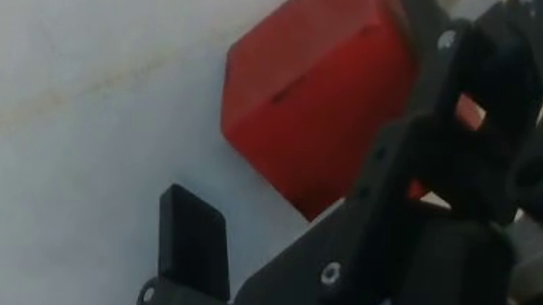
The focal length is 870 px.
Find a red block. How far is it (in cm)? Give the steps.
Pixel: (319, 74)
Opposite edges: (245, 156), (401, 27)
Size in the image = √((401 - 245)² + (156 - 27)²) = 202 px
Actual size ≈ 4.9 cm
Distance = focal length · actual size / size in the image = 870 · 4.9 / 202 = 21.1 cm
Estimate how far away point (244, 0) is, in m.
0.251
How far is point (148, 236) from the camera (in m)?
0.303
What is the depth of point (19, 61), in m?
0.268
